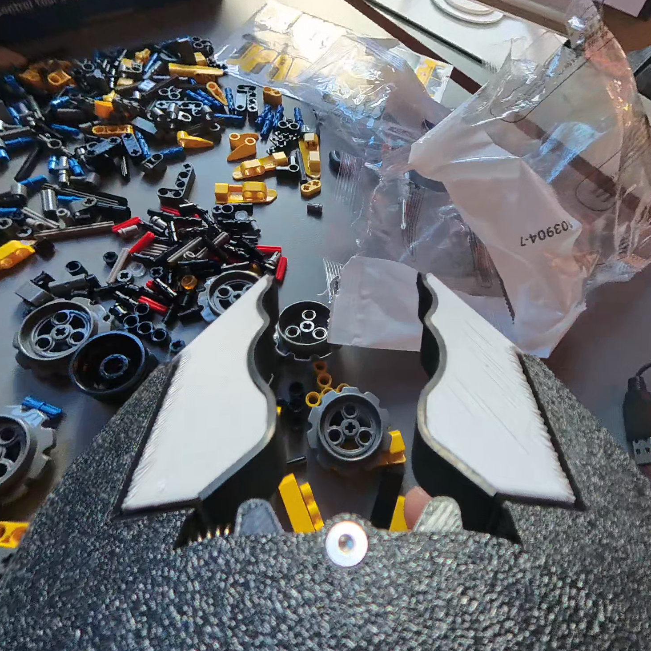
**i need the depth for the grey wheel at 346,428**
about 6.7 inches

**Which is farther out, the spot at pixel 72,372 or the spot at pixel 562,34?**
the spot at pixel 562,34

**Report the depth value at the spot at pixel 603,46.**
about 6.4 inches

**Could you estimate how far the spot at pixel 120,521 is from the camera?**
about 2.4 inches

